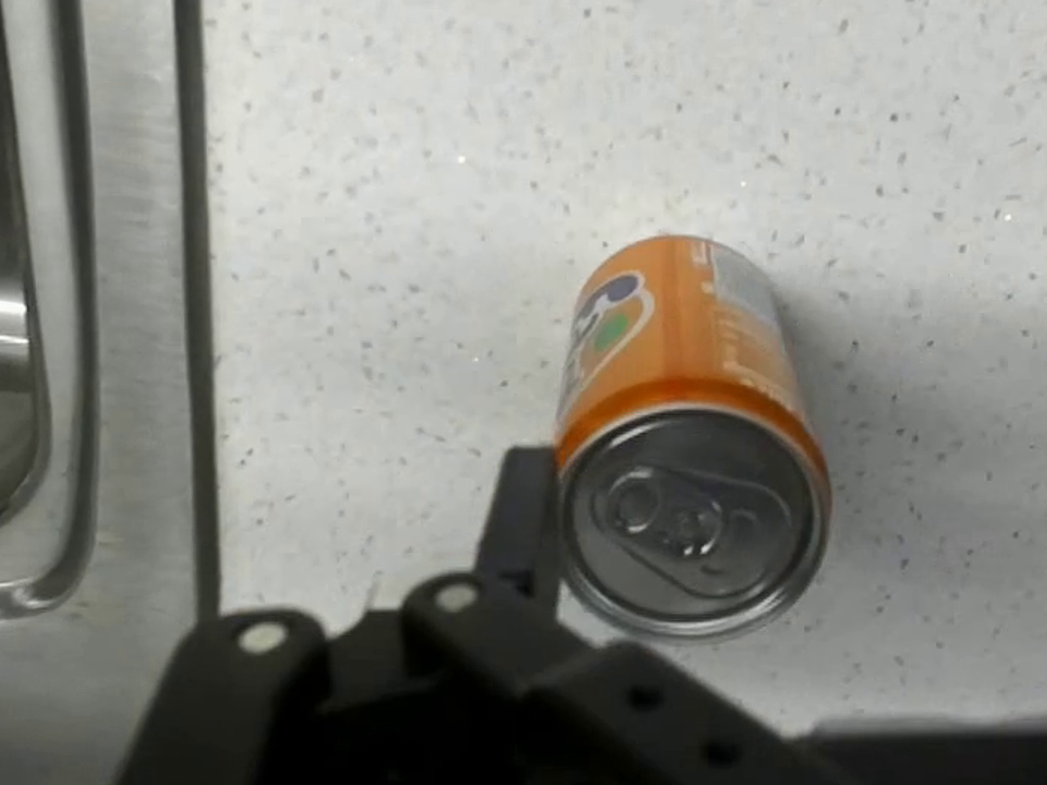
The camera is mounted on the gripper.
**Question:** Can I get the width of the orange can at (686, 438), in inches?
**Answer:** 1.9 inches

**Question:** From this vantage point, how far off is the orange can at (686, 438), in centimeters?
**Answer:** 20.2 centimeters

